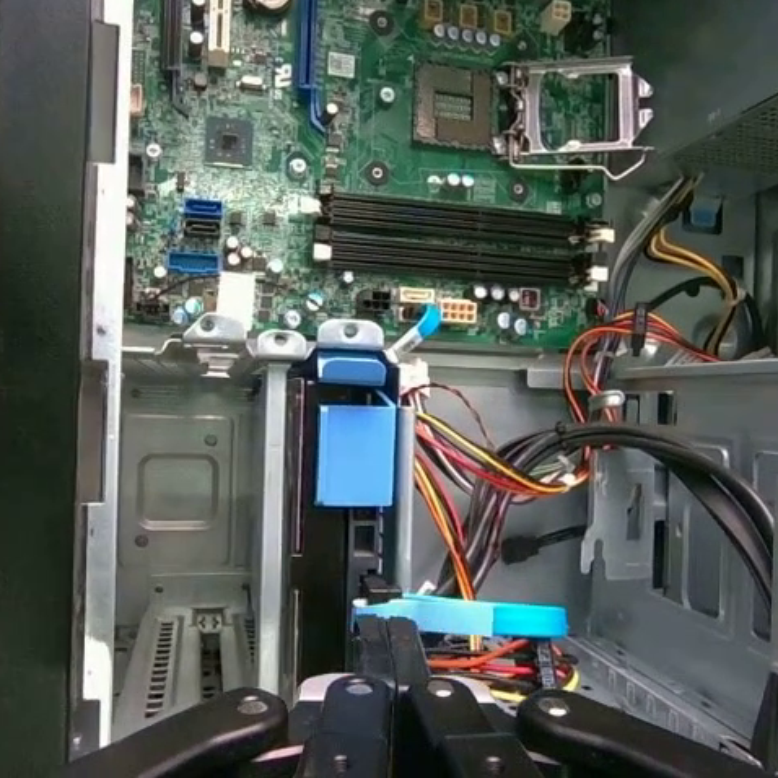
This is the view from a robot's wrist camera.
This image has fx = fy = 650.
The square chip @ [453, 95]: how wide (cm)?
4.0cm
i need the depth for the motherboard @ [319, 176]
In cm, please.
30.7cm
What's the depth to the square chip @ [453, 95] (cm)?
32.0cm
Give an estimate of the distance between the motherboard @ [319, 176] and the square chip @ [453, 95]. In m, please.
0.082m
